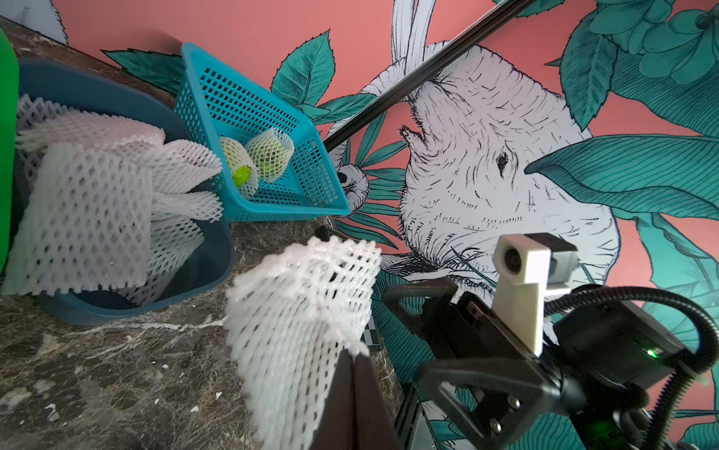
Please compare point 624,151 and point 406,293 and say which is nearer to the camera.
point 406,293
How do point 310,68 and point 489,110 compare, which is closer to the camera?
point 310,68
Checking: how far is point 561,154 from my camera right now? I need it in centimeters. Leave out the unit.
58.9
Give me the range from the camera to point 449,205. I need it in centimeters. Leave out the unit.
69.5
